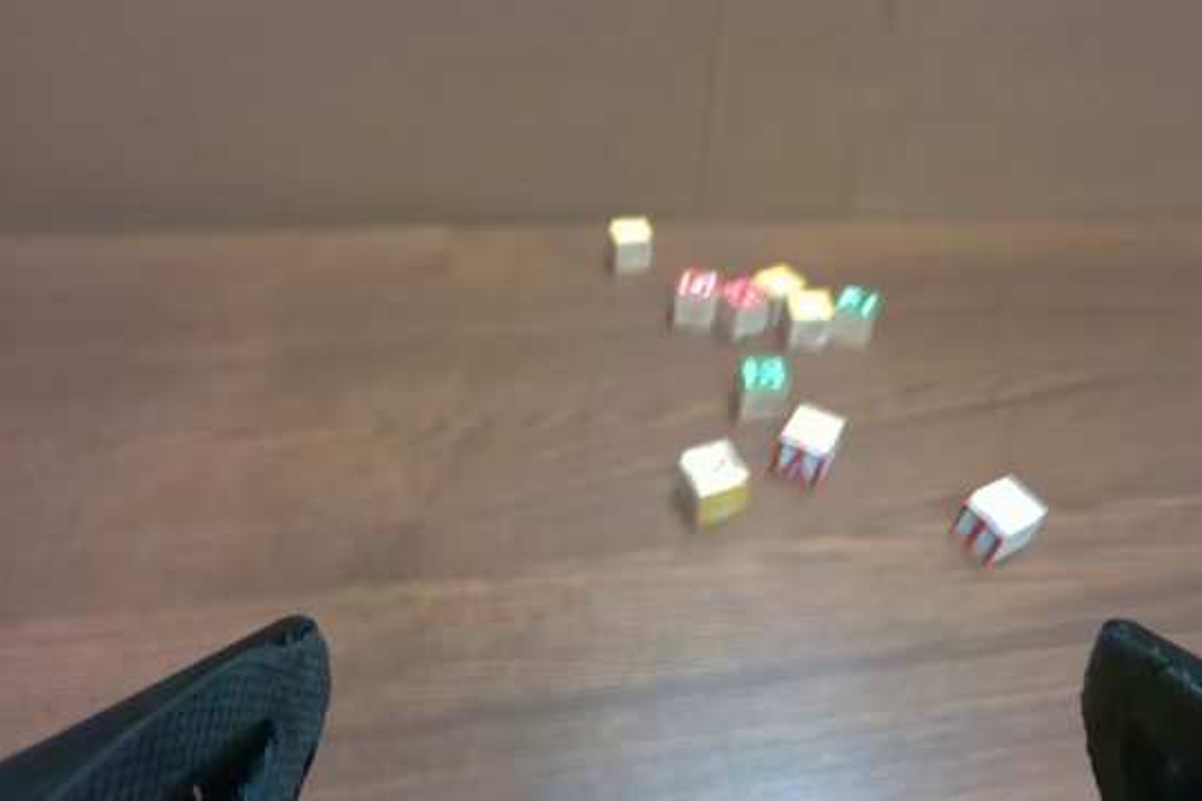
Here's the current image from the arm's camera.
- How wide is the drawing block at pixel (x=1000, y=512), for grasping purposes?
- Just about 4.9 centimetres.
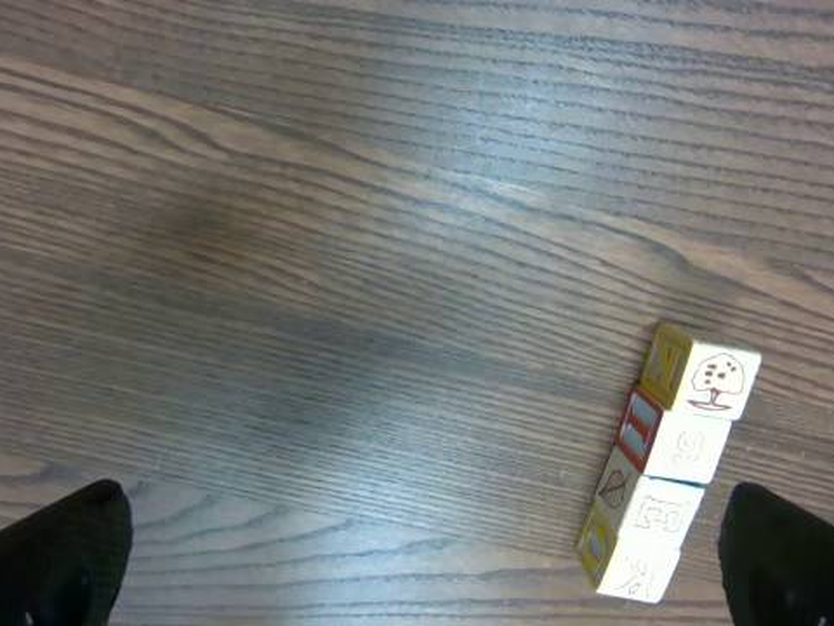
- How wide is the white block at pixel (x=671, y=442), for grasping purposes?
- Just about 2.8 centimetres.
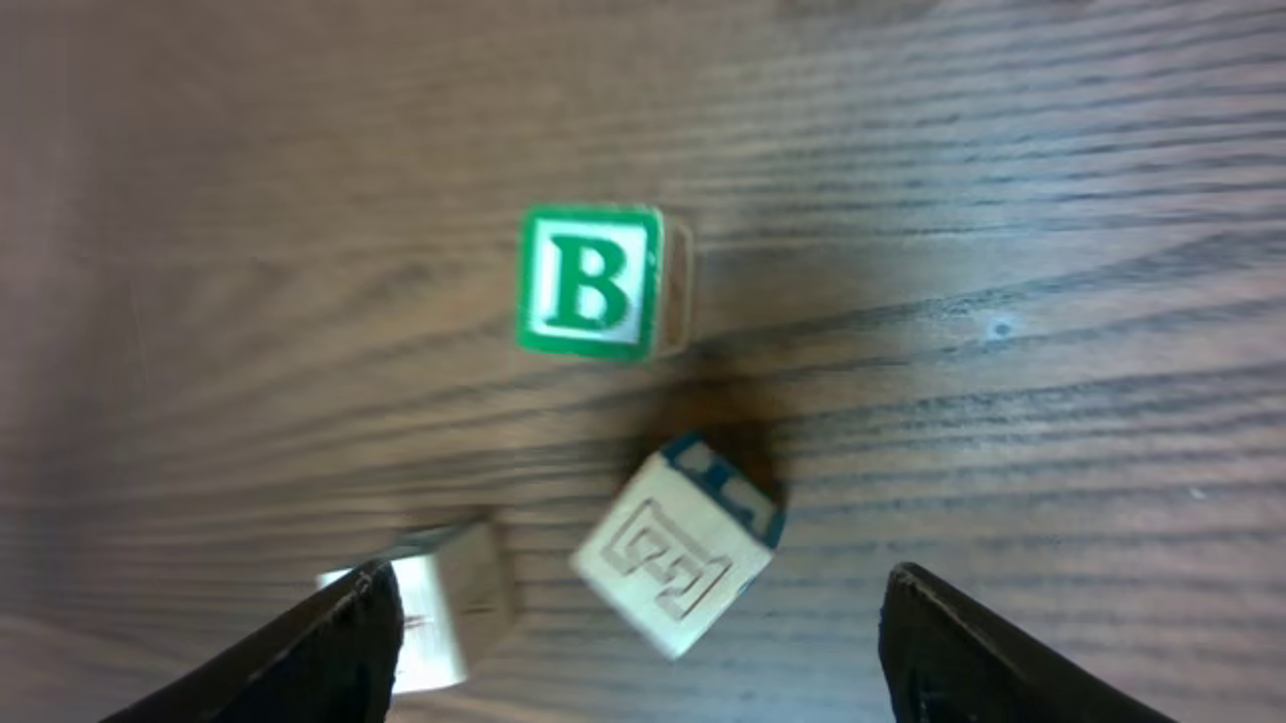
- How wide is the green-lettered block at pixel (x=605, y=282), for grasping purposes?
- Just about 3.5 centimetres.
